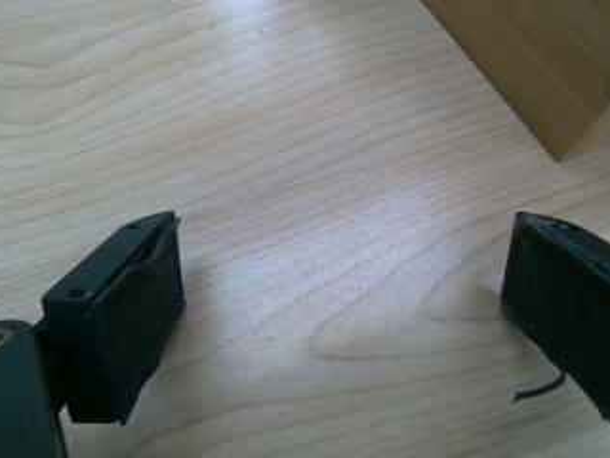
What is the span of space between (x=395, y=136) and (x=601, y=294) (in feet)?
0.24

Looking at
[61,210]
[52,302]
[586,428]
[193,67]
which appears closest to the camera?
[52,302]

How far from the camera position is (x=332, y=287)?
0.334ft

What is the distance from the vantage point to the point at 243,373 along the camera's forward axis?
0.09m

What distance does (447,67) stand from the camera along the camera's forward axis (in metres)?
0.14

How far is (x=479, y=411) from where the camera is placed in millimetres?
89

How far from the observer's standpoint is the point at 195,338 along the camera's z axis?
0.10m

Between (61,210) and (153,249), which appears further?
(61,210)

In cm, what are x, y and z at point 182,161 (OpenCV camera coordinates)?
(-3.6, -2.0, 11.8)

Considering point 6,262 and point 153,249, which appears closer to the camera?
point 153,249

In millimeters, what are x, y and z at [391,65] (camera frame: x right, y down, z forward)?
(29, -54, 136)

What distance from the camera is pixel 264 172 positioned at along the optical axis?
11.7 cm

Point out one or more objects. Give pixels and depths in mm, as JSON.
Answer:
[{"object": "box", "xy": [555, 58], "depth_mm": 107}]

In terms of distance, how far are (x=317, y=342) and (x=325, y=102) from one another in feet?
0.24

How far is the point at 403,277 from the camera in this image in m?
0.10

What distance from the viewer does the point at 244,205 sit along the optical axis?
0.11 metres

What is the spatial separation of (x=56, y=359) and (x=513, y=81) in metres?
0.13

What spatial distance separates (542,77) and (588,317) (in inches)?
2.93
